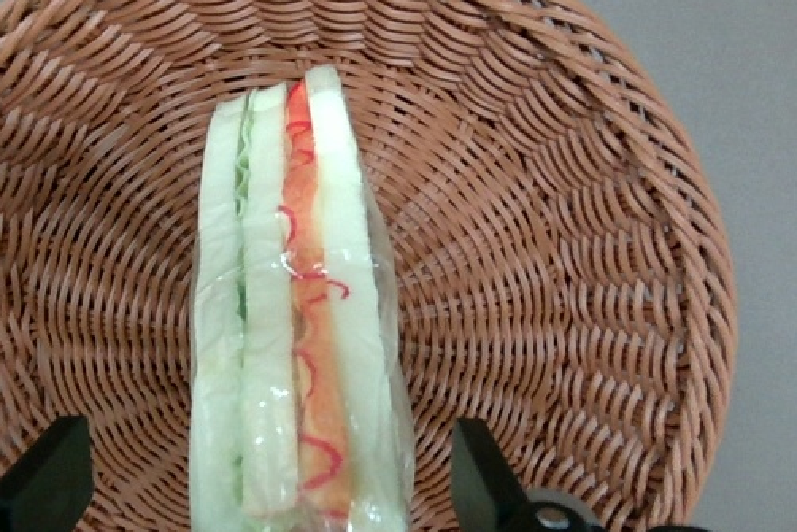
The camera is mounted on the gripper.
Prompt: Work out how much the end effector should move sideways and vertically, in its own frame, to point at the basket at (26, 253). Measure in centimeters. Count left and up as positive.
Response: (10.4, 3.0)

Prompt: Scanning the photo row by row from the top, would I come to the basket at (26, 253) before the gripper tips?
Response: yes

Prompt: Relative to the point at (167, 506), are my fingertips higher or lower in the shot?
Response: higher

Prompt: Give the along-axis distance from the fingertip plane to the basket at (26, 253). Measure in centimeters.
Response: 8.6

